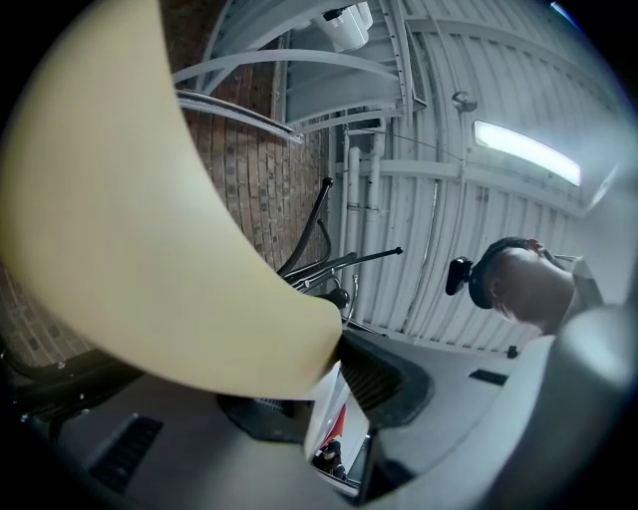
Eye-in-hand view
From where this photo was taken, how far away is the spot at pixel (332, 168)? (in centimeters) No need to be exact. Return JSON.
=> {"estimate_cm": 134}
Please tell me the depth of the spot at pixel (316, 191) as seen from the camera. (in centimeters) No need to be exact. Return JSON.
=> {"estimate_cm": 119}
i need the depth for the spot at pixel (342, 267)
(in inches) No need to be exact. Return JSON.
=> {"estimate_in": 16}
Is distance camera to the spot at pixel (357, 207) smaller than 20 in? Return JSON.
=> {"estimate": false}
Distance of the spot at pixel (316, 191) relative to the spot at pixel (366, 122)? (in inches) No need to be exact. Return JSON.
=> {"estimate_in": 34}
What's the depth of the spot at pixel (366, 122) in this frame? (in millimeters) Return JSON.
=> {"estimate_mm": 1091}
